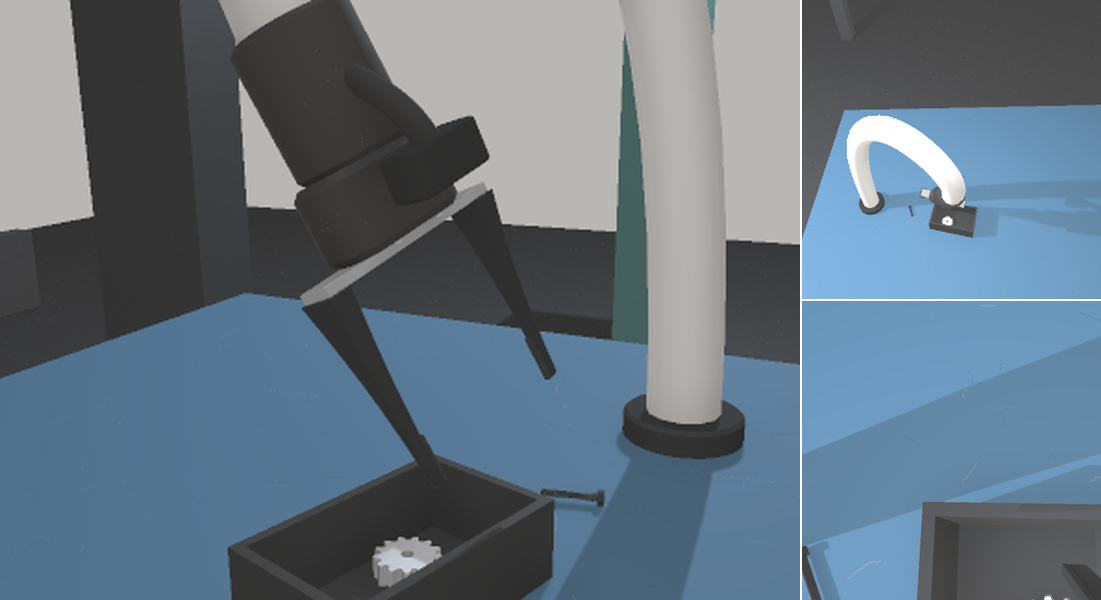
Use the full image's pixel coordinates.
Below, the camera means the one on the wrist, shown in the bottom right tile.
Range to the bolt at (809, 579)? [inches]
It's 9.3 in away.
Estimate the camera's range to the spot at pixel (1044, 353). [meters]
0.241 m or so.
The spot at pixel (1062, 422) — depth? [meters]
Close to 0.228 m.
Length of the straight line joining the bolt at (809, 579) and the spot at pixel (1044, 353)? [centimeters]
Somewhere around 19.3 cm.
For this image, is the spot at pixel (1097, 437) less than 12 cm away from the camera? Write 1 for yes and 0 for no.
0
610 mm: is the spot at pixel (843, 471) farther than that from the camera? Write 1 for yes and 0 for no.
0
